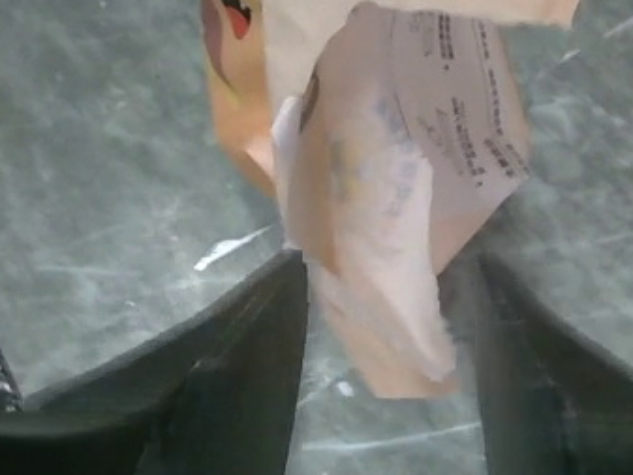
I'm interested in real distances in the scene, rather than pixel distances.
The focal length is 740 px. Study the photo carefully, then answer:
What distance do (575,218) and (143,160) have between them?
0.699 ft

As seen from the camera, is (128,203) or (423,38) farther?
(128,203)

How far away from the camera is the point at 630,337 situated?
327 mm

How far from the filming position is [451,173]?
0.200 m

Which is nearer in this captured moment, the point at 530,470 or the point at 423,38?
the point at 530,470

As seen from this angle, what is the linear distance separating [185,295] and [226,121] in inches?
4.03

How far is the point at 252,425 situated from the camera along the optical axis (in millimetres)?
104

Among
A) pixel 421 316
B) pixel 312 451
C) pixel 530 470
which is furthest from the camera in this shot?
pixel 312 451

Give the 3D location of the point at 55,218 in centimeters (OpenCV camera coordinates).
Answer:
(-12.6, -1.0, 37.9)

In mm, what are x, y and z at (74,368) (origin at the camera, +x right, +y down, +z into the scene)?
(-111, 60, 366)

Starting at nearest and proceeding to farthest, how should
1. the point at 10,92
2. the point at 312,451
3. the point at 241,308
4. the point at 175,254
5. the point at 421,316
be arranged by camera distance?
the point at 241,308 → the point at 421,316 → the point at 312,451 → the point at 175,254 → the point at 10,92

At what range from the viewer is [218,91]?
30.0cm

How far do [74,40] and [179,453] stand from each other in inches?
14.18

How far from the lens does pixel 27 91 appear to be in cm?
39.3

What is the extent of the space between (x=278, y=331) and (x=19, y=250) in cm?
29.3

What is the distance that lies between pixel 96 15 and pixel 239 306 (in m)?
0.323

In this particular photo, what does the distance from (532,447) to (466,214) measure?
143mm

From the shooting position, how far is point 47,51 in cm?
39.5

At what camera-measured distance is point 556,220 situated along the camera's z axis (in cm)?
34.0

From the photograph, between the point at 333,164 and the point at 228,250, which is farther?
the point at 228,250

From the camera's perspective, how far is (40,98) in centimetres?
39.1

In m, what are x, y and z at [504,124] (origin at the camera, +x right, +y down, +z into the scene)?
(0.055, -0.033, 0.212)

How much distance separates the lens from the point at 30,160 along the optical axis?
386 millimetres
